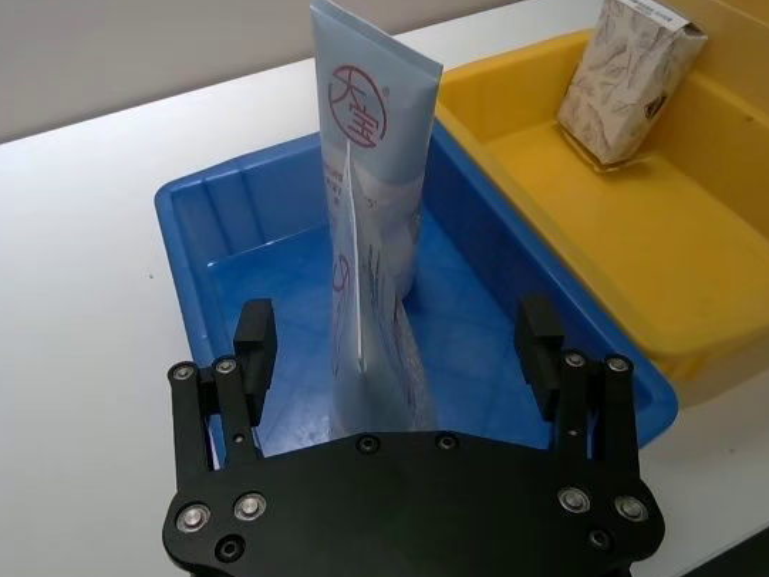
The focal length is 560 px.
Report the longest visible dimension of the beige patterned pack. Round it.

4 in

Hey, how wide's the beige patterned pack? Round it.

3 in

